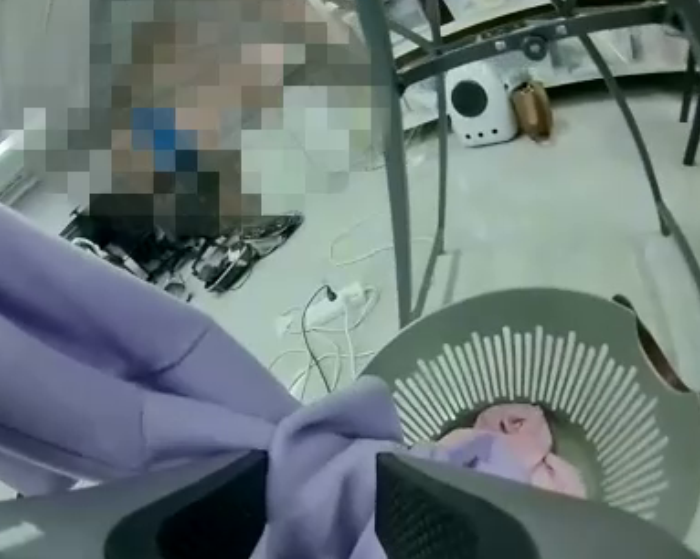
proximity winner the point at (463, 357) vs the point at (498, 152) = point at (463, 357)
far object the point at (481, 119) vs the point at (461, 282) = point at (481, 119)
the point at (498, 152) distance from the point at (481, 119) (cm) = 17.2
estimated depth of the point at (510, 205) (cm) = 89.4
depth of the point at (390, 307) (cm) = 82.5
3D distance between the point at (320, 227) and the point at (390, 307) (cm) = 89.6
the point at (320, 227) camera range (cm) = 158.3
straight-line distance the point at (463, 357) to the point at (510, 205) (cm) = 74.6
